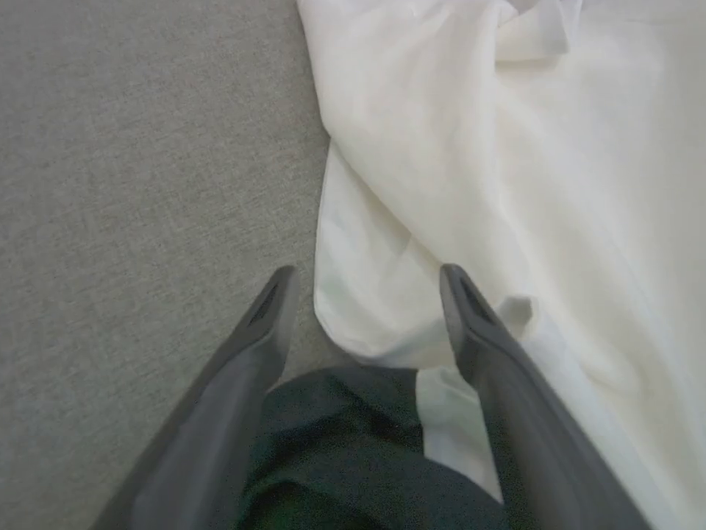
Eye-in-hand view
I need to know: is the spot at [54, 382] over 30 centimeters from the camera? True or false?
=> false
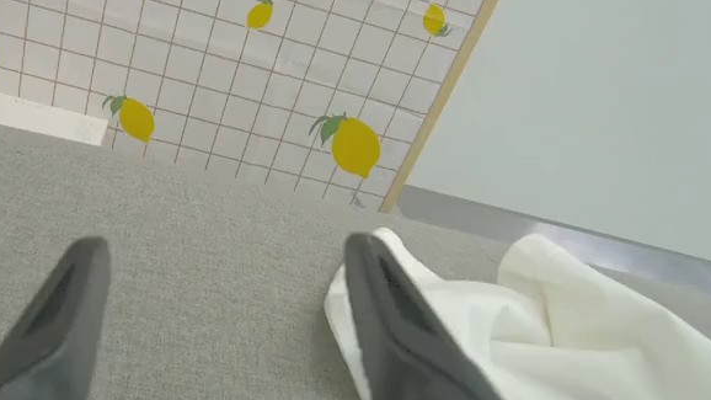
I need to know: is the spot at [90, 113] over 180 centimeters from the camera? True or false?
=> false
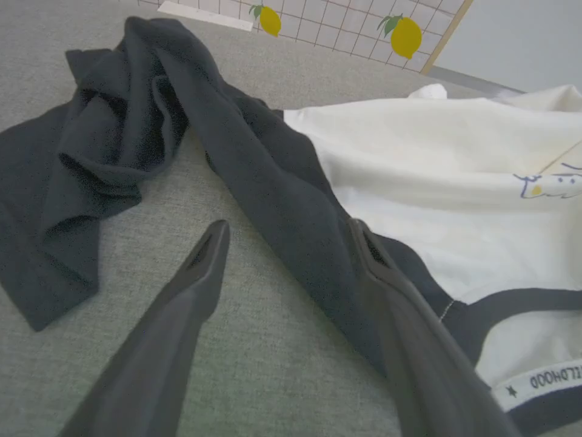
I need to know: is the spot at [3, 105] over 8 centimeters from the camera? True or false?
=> true
